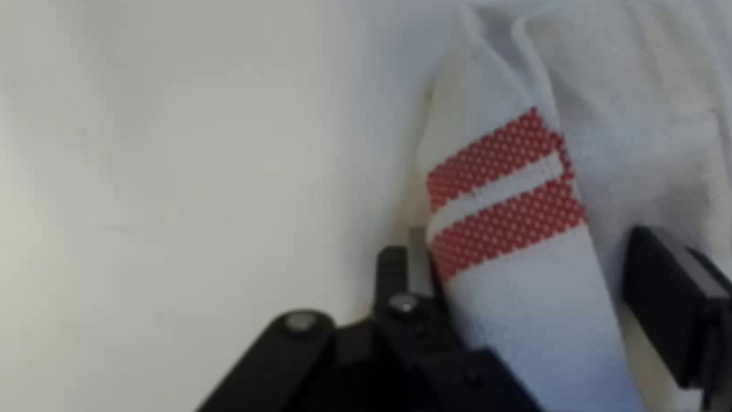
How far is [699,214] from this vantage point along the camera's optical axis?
0.164m

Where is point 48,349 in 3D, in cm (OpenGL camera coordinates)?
(-9.0, -4.1, -19.7)

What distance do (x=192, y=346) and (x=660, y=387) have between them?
13.0 cm

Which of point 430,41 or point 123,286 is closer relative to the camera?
point 430,41

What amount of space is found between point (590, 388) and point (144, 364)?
12.4 centimetres

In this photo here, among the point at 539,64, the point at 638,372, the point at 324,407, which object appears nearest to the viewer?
the point at 324,407

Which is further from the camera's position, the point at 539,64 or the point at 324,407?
the point at 539,64

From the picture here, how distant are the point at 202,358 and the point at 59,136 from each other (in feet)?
0.238

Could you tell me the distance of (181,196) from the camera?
18.4cm

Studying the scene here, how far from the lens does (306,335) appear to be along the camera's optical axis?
0.114 meters

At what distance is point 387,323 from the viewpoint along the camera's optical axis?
0.121m

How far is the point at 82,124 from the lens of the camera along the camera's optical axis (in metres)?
0.183

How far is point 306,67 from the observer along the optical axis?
6.84 inches

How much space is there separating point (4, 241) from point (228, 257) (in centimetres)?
6.2

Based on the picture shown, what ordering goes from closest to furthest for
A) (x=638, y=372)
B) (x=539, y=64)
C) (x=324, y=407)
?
(x=324, y=407), (x=539, y=64), (x=638, y=372)

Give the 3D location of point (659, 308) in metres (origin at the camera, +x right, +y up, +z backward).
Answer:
(0.067, -0.023, -0.147)

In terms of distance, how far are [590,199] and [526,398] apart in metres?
0.085

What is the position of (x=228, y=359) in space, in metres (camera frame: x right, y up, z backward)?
(-0.039, -0.044, -0.192)

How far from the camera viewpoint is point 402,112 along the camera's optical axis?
0.569 feet

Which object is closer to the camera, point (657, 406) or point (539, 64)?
point (539, 64)

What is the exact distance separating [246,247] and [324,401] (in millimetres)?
80

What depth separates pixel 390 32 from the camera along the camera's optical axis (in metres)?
0.170

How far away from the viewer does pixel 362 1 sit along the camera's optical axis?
0.169 m
